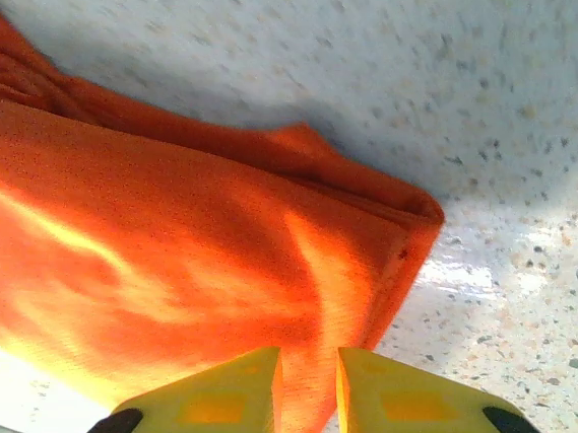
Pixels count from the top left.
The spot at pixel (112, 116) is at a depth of 15.1 centimetres.
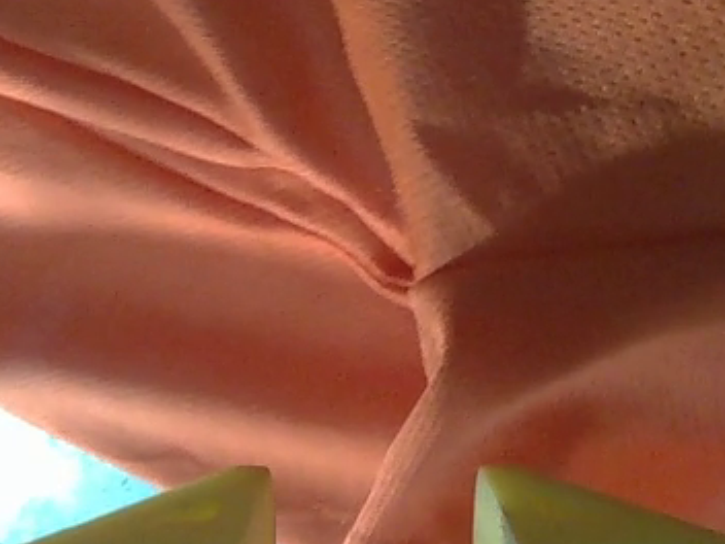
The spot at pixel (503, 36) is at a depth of 11.2 centimetres.
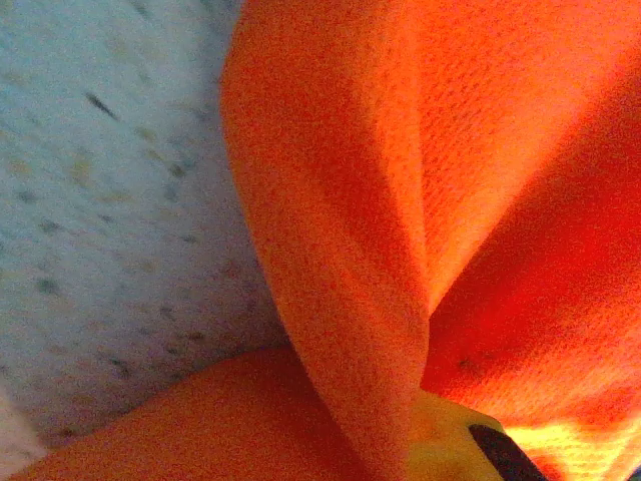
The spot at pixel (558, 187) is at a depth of 8.4 centimetres.
